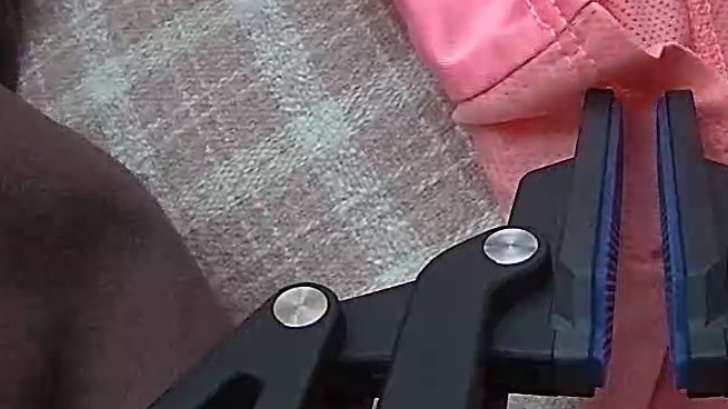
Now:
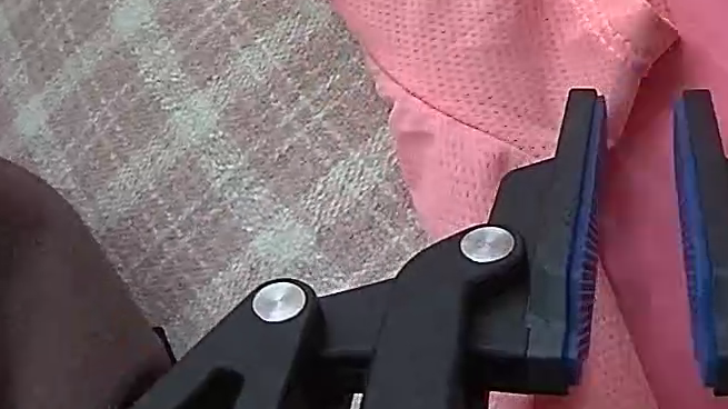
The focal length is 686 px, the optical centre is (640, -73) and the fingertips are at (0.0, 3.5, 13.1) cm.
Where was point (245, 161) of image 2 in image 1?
[381, 188]
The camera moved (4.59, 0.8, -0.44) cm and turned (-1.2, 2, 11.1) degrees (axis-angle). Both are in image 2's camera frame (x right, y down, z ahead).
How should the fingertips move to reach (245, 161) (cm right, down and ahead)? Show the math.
Same point in image 1: (381, 188)
Lens distortion: too large to triangulate
Depth by eye ≈ 14.1 cm
Right of the camera ≈ -9.7 cm
Down from the camera ≈ 5.7 cm
Offset = (right, down, depth) - fingertips = (-9.7, 5.7, 14.1) - (0.0, 3.5, 13.1) = (-9.7, 2.2, 1.0) cm
Between the fingers? no
